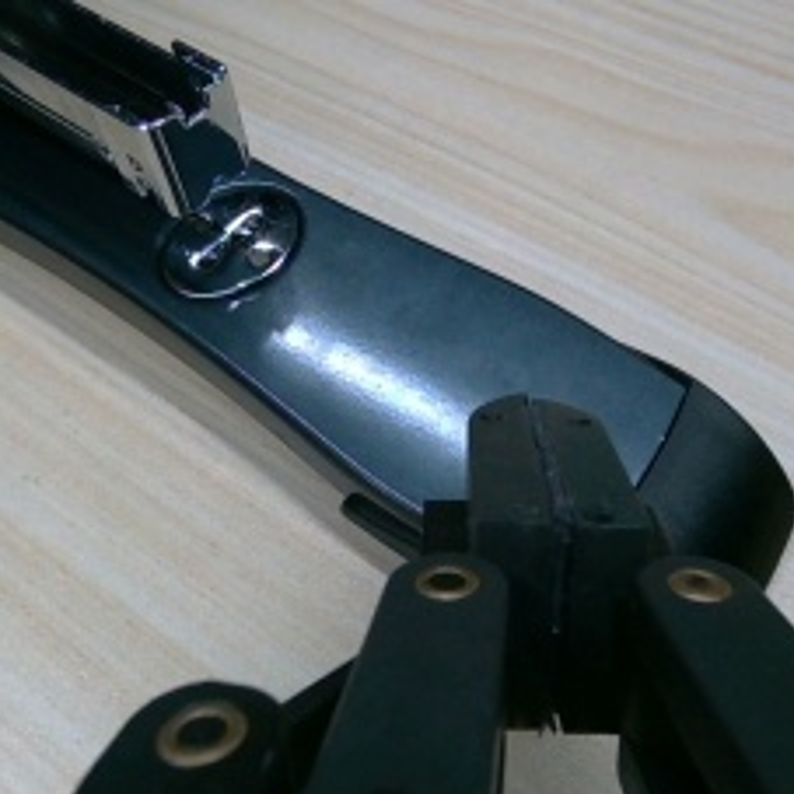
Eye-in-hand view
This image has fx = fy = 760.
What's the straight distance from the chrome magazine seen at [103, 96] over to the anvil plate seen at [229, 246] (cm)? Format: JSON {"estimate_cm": 3.0}
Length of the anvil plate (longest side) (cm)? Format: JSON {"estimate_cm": 2.7}
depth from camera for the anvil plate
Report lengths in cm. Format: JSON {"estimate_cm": 13.3}
